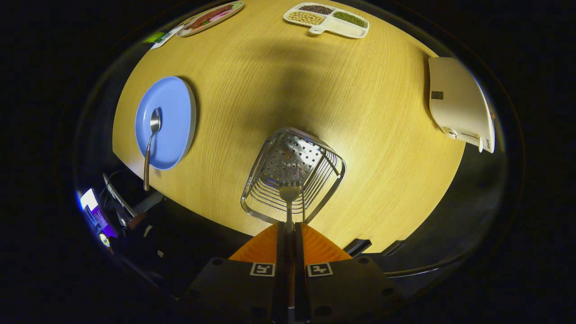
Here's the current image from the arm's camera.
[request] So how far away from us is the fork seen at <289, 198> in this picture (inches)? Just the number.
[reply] 6.5
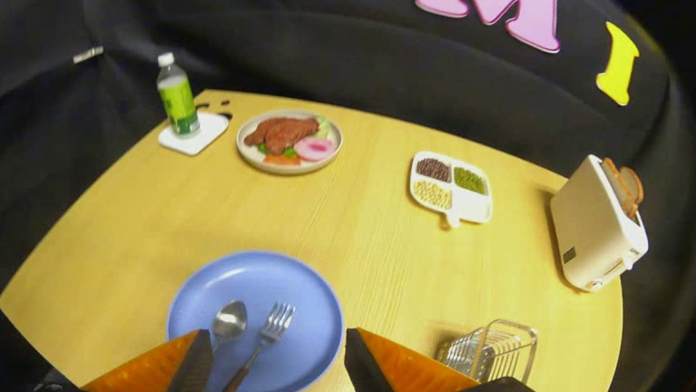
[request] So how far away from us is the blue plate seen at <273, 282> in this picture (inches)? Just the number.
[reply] 13.7
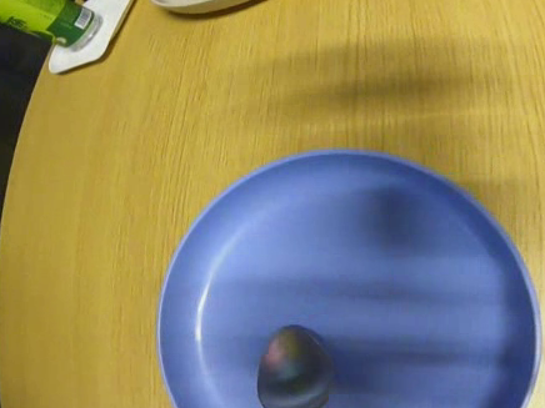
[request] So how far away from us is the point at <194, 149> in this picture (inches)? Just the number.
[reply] 11.8
